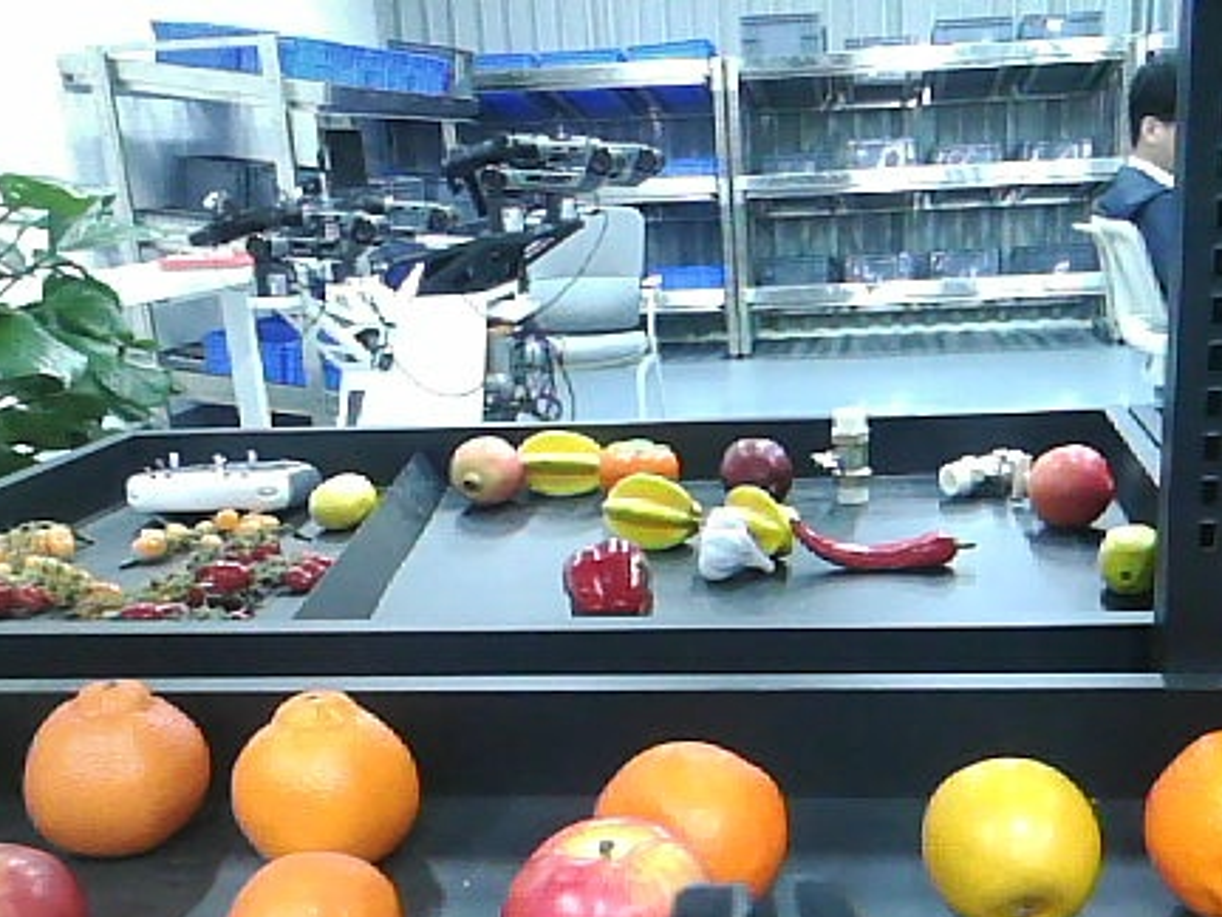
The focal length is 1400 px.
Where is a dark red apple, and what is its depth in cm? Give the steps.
Position in the image: (1073, 479)
Edges: (1028, 486), (1113, 486)
Apparent span = 1113 − 1028 = 85 px
True span ≈ 7.6 cm
Distance from the camera = focal length × true span / apparent span = 1400 × 7.6 / 85 = 125.2 cm
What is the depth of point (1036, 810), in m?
0.64
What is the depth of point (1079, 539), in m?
1.31
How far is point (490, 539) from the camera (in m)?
1.41
